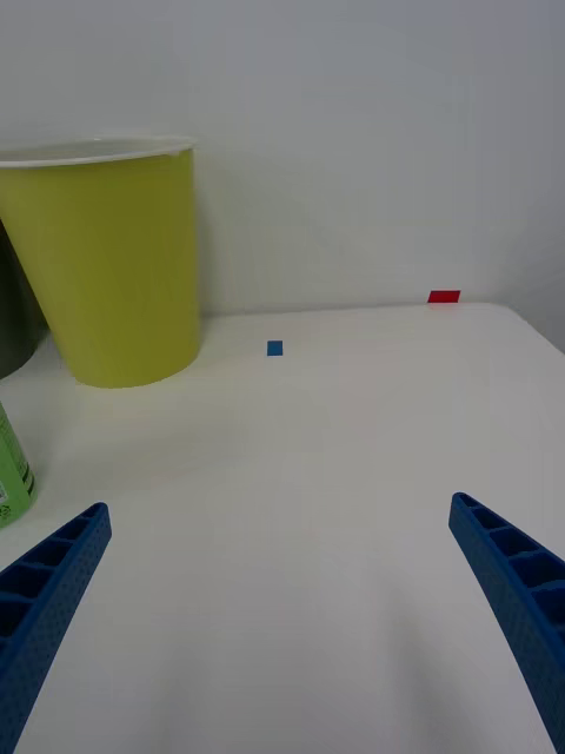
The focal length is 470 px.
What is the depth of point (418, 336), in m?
0.586
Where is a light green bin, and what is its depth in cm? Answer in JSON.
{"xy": [118, 271], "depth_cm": 42.7}
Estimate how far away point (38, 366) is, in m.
0.551
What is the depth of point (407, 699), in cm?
23.8
